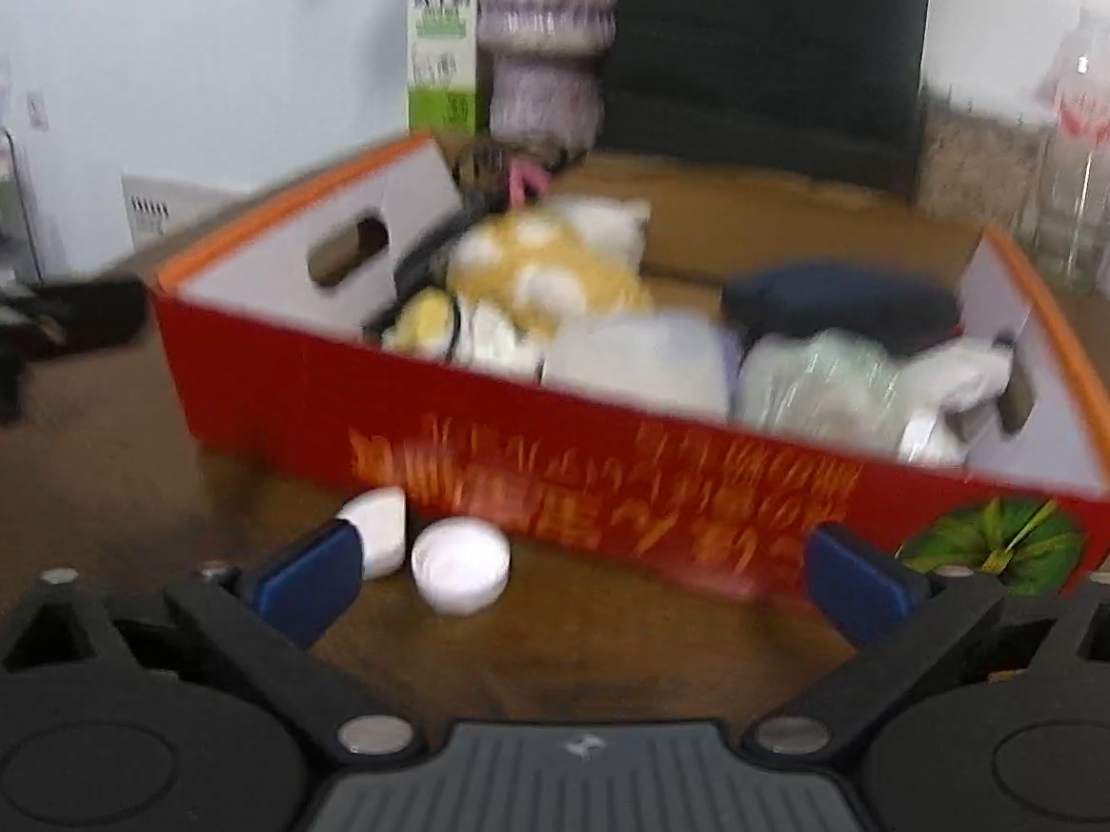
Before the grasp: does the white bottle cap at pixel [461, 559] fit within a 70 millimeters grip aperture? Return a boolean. true
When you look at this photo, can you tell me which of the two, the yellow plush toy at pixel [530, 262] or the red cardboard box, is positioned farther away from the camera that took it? yellow plush toy
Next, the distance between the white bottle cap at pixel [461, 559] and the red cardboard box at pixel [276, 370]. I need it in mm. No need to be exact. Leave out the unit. 84
